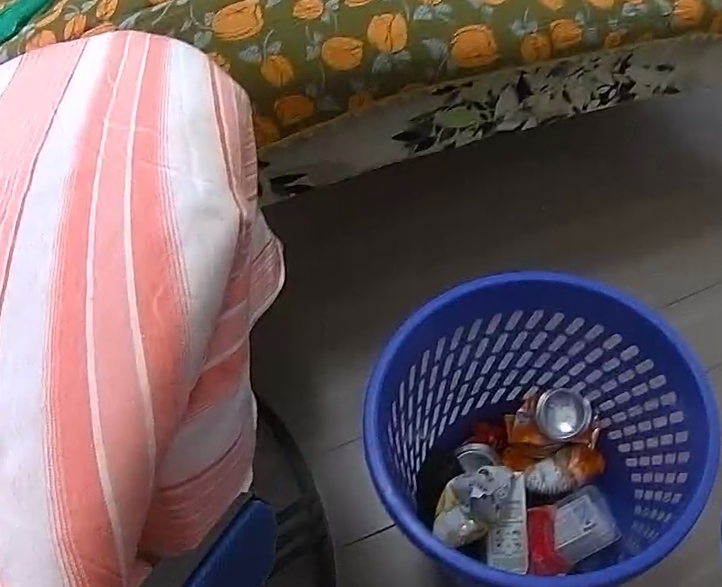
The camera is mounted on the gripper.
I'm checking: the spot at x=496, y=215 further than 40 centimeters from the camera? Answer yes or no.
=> Yes.
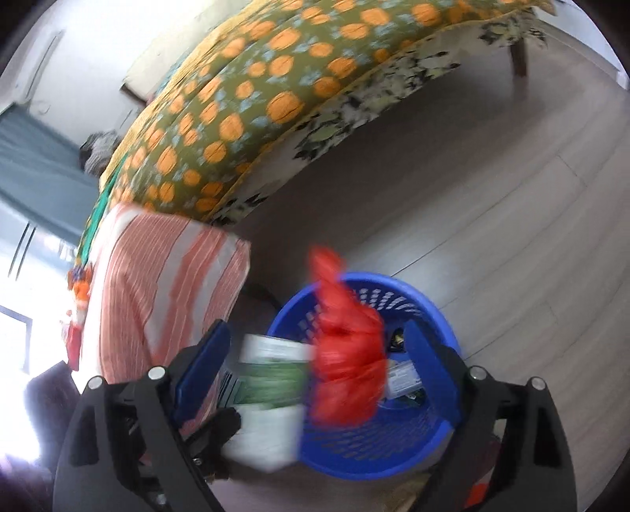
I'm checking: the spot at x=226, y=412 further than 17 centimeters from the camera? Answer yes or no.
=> No.
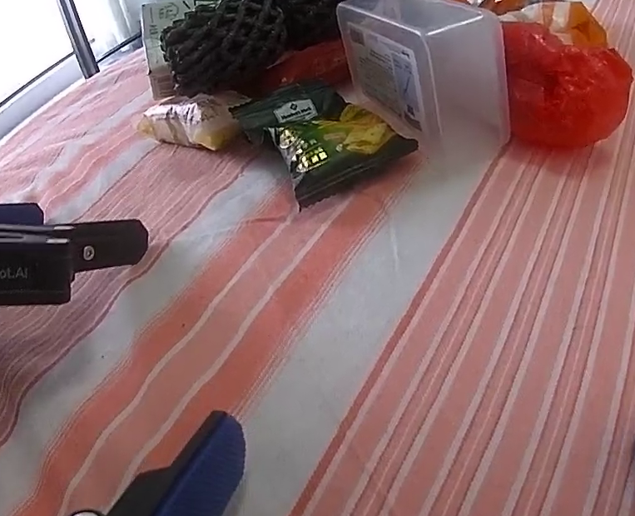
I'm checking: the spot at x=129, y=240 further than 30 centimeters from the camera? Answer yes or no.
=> No.
